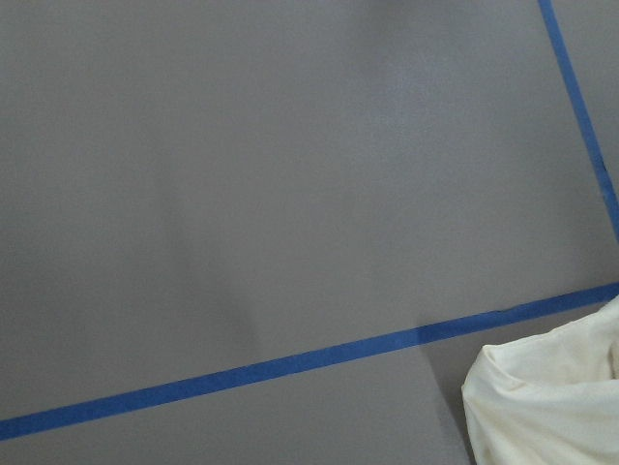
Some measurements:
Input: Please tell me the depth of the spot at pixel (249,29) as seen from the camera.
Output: 0.289 m
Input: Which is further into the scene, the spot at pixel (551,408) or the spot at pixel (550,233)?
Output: the spot at pixel (550,233)
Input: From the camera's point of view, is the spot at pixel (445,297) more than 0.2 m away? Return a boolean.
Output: true
